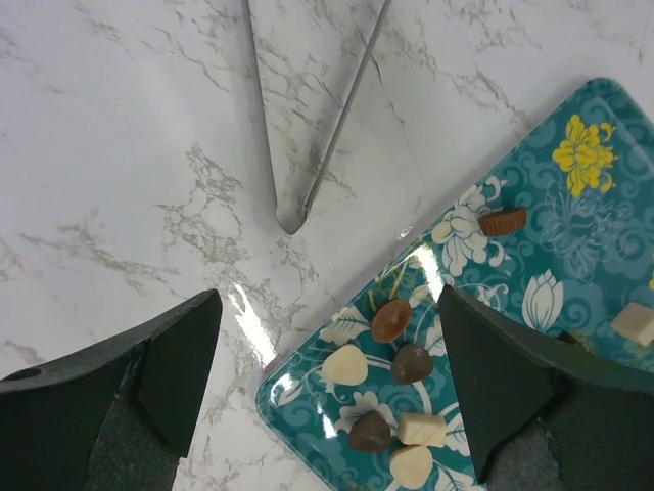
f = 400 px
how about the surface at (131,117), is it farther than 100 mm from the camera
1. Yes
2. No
1
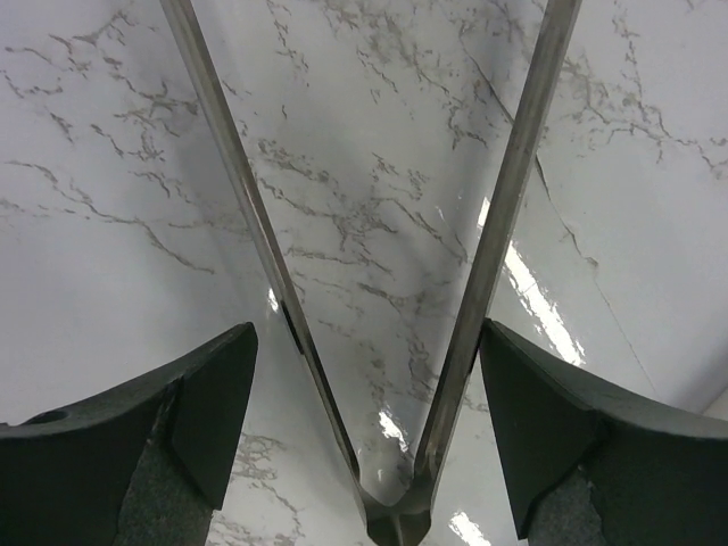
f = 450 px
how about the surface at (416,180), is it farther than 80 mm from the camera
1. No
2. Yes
2
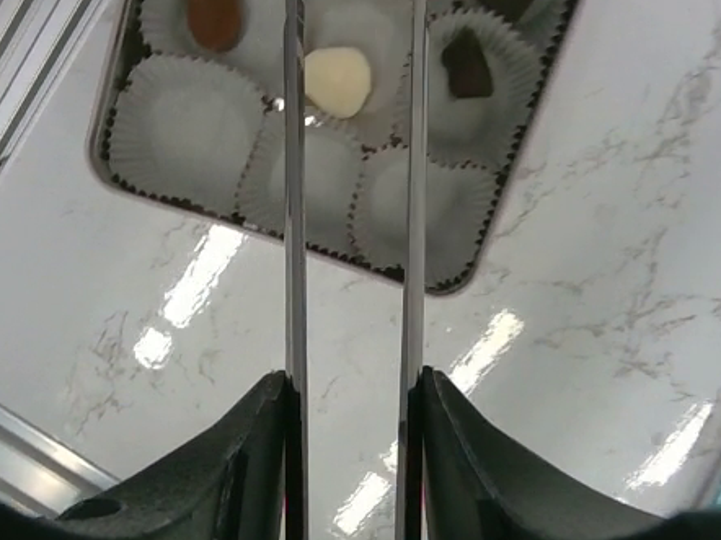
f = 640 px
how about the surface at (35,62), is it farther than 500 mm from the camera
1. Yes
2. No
2
